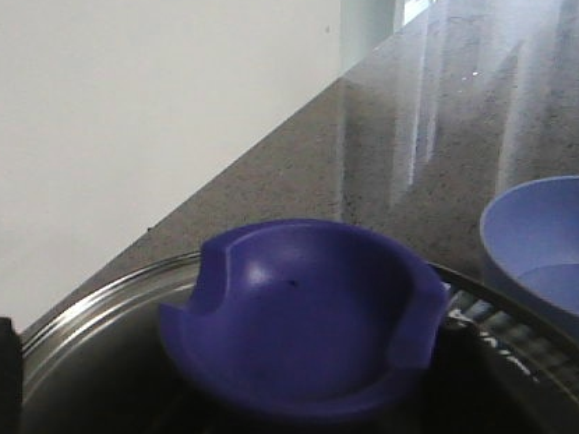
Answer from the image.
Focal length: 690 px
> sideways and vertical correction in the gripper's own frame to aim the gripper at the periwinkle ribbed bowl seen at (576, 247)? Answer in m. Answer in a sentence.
To center the periwinkle ribbed bowl seen at (576, 247) on the tool axis, the gripper moves 0.222 m to the right and 0.122 m down.
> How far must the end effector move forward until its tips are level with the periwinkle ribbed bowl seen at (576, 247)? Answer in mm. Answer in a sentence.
The forward offset of the periwinkle ribbed bowl seen at (576, 247) from the gripper's fingertips along the gripper's pointing direction is 289 mm.
